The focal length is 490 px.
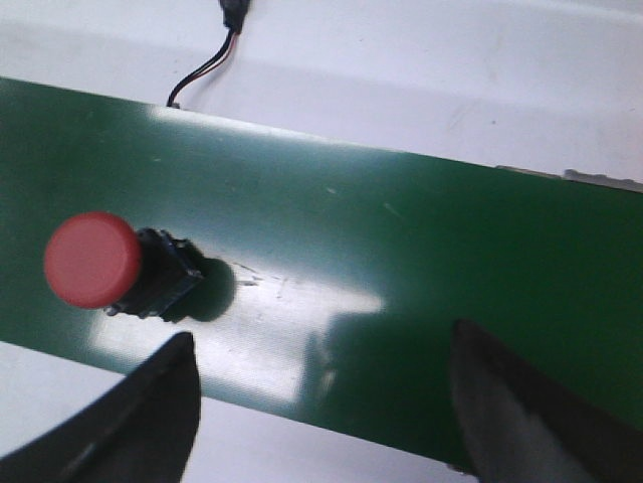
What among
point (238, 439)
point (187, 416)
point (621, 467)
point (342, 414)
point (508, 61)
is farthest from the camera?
point (508, 61)

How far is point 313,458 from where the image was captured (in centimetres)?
30.5

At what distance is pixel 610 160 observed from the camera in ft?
1.059

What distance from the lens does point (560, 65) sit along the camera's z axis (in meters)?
0.340

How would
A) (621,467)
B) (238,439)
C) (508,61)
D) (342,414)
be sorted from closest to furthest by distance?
(621,467), (342,414), (238,439), (508,61)

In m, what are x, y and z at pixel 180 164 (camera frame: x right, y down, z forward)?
(-0.076, -0.036, 0.274)

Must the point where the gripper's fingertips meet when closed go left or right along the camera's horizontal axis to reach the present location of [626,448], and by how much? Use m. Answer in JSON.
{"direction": "right", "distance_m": 0.037}

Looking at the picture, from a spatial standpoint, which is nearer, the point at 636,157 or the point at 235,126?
the point at 235,126

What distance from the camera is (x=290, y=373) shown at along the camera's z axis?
0.812 feet

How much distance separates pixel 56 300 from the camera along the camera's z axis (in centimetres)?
26.6

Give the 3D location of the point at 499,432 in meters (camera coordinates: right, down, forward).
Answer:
(0.032, 0.035, 0.087)

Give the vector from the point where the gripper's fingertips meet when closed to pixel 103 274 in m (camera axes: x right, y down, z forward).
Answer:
(-0.083, -0.015, 0.069)

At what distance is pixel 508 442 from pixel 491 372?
0.011 m

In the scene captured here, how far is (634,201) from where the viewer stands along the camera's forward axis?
0.814ft

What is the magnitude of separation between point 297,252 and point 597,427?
0.196 metres

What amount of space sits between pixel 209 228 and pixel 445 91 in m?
0.191

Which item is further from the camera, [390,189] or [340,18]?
[340,18]

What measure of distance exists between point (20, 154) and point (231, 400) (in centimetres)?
18.4

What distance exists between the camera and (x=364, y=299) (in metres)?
0.251

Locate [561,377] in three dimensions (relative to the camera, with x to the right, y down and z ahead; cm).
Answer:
(11.5, 7.0, 23.6)

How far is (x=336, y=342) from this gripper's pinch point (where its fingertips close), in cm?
13.4

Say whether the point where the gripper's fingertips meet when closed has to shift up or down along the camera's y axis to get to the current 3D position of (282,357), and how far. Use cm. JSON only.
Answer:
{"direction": "down", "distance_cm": 3.2}

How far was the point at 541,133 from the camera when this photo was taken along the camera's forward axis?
331mm

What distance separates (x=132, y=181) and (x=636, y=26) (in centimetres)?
34.7

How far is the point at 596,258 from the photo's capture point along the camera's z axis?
9.62 inches

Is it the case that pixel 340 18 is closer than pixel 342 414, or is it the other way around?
pixel 342 414

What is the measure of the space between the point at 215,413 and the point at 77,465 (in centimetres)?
26.7
